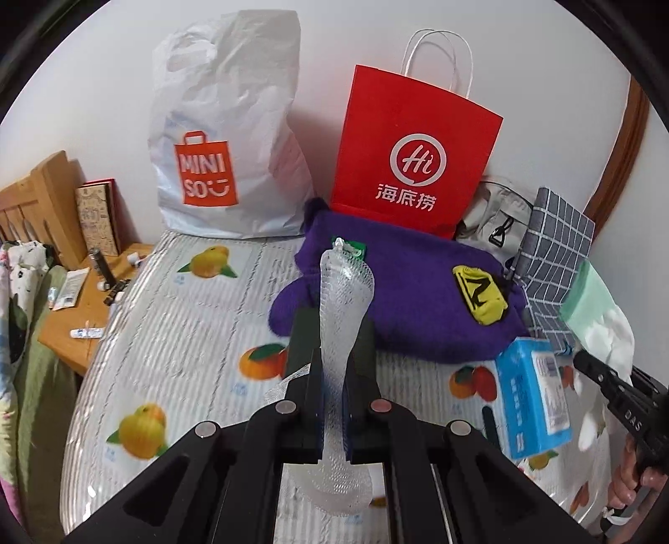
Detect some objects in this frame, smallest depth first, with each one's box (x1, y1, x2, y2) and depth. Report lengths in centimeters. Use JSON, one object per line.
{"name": "white plastic bag", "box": [149, 10, 313, 238], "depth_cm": 24.7}
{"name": "red paper bag", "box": [331, 65, 502, 238], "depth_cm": 31.4}
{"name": "purple cushion", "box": [269, 199, 529, 364], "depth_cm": 34.0}
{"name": "yellow pouch", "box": [453, 265, 508, 325], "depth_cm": 34.5}
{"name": "white backpack", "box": [456, 176, 536, 268], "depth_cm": 39.5}

